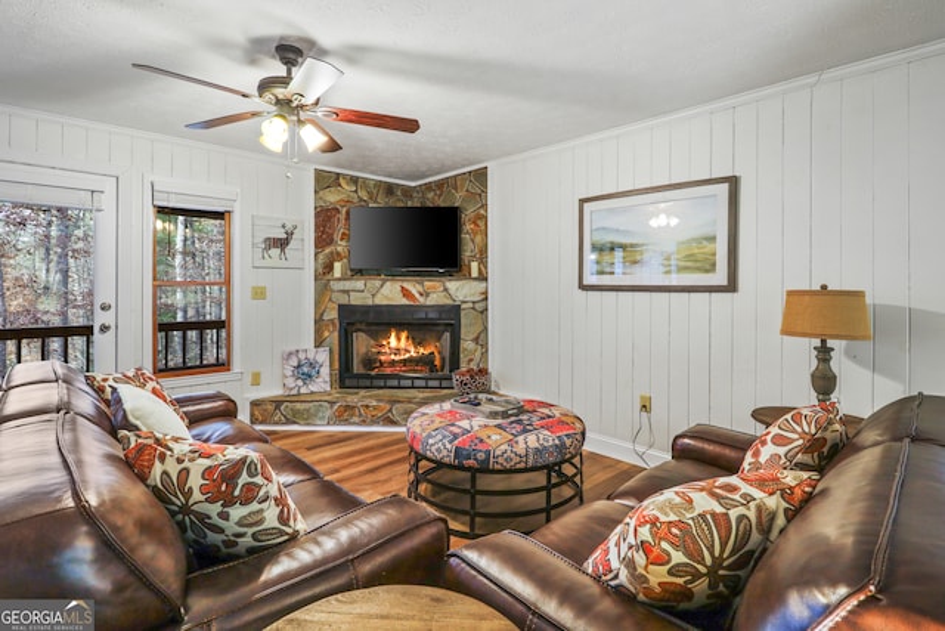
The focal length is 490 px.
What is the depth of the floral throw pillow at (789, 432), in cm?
145.3
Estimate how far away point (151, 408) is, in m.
1.618
